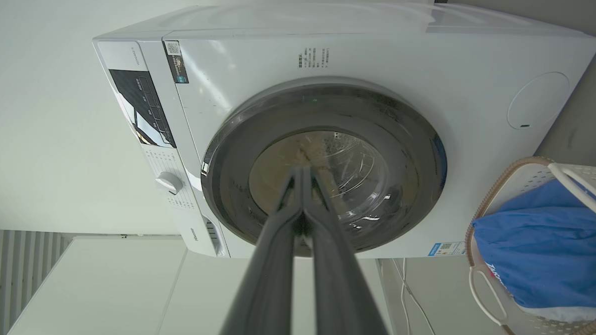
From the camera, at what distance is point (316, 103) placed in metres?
0.370

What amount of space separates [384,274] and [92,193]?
66.00 inches

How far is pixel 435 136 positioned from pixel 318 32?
25.4 centimetres

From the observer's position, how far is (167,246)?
1291mm

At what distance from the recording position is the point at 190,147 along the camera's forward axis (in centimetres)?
48.9

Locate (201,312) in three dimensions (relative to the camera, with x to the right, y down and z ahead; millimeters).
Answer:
(-404, 602, 1030)

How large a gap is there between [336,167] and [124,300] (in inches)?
45.54

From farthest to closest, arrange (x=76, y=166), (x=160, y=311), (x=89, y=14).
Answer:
(x=76, y=166), (x=160, y=311), (x=89, y=14)

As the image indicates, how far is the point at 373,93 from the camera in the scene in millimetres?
361

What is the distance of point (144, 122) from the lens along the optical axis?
1.510 feet

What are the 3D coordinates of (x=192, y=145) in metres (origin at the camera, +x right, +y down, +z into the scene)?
(-0.208, -0.045, 0.483)

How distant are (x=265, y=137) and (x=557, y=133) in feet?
1.905

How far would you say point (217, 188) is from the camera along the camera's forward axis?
0.487 metres

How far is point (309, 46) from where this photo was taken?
1.186 feet

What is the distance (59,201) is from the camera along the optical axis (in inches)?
51.03

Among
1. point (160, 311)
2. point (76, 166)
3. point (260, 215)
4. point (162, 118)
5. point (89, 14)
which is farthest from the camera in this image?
point (76, 166)

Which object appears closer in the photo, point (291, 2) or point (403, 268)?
point (291, 2)

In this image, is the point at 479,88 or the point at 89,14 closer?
the point at 479,88

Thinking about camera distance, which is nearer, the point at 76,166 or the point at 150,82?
the point at 150,82

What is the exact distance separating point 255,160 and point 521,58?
0.482m

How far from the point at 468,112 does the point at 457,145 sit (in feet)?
0.234

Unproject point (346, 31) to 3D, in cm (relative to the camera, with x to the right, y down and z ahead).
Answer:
(7.1, -20.0, 35.4)

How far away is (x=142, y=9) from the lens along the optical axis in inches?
30.85
